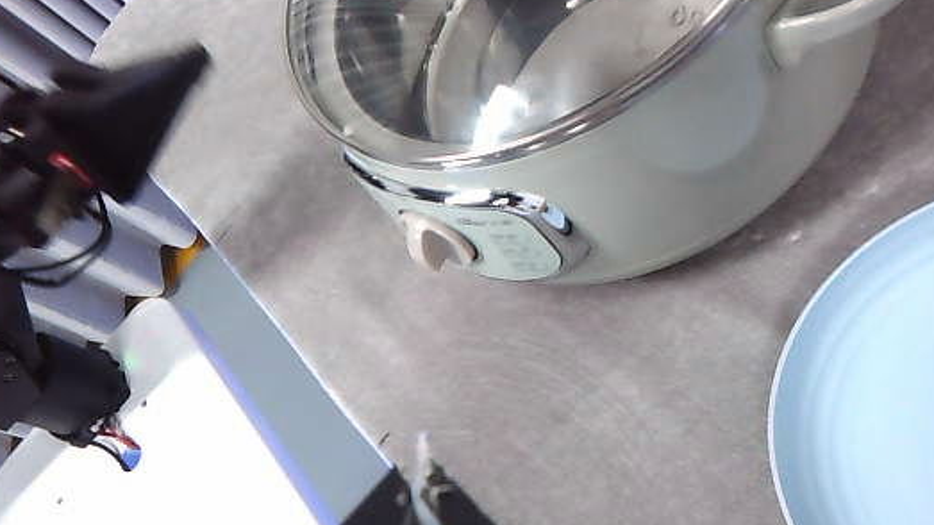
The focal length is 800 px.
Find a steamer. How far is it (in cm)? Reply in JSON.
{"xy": [617, 116], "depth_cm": 28.0}
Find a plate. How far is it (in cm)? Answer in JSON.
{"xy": [884, 438], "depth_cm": 31.3}
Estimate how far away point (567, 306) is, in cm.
41.0
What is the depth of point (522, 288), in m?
0.427
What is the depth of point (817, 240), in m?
0.357
